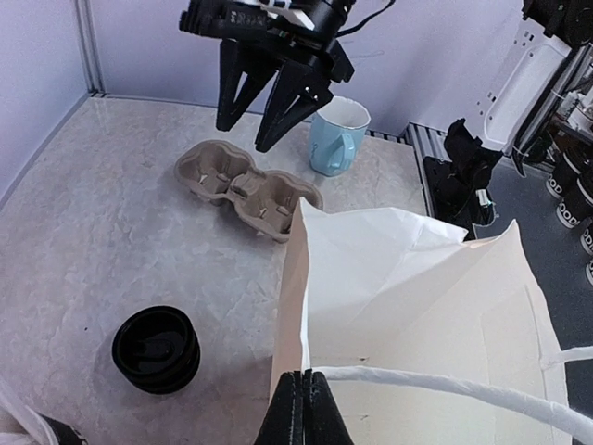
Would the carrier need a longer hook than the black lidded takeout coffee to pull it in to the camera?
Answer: yes
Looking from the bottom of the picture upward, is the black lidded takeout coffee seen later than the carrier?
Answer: no
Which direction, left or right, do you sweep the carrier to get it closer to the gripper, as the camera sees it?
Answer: right
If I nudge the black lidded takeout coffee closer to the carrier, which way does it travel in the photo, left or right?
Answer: right
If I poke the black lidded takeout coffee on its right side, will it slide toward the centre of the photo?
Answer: no
